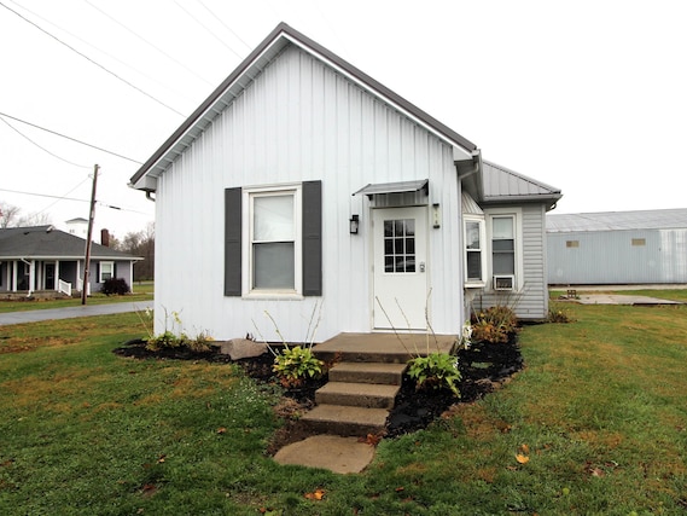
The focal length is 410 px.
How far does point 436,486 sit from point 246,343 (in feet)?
14.1

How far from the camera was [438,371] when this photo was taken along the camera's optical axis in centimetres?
431

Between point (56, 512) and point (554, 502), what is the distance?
3.01 meters

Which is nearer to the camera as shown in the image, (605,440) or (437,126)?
(605,440)

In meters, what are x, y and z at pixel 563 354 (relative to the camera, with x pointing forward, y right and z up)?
(5.98, 3.29, -1.44)

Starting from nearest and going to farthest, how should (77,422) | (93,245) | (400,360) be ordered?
(77,422) → (400,360) → (93,245)

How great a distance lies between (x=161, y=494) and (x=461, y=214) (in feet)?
18.2

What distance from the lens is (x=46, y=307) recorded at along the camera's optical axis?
19.7m

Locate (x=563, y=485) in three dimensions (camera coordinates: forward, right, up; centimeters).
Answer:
(259, 142, -147)

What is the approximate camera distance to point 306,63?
6.68 meters

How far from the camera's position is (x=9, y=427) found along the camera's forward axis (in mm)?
3908

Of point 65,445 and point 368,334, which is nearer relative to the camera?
point 65,445

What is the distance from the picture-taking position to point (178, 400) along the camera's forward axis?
4.43m

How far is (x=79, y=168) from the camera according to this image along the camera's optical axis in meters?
21.4

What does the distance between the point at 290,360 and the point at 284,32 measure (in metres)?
5.06

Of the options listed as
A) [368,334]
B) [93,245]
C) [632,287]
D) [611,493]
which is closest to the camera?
[611,493]

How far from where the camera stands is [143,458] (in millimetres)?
3189

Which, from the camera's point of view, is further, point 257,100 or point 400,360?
point 257,100

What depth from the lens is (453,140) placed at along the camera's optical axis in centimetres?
563

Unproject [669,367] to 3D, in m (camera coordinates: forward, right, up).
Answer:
(5.24, 4.32, -1.45)

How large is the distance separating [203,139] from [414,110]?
150 inches

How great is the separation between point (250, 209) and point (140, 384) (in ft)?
10.4

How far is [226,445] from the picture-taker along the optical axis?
3364mm
